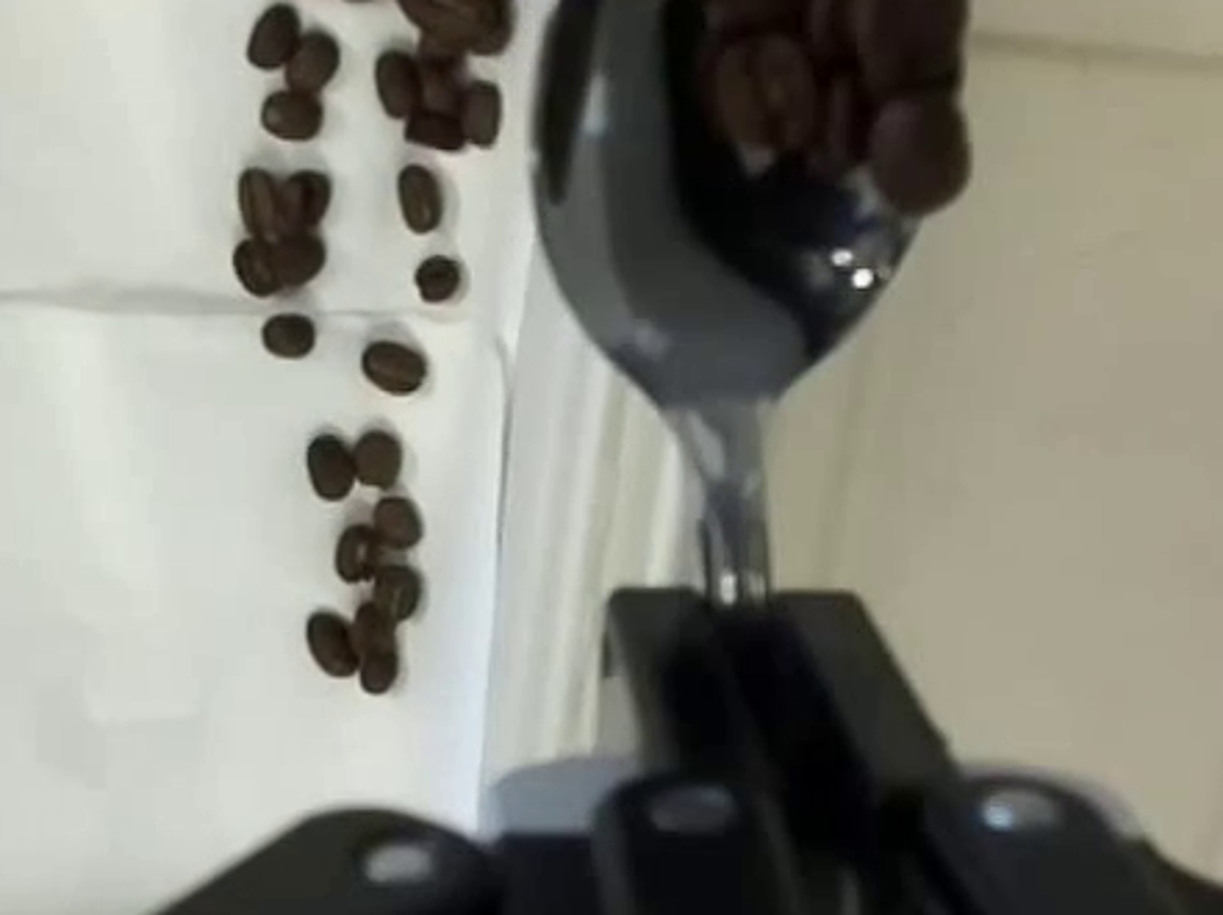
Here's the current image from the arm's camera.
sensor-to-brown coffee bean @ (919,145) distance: 6.2 inches
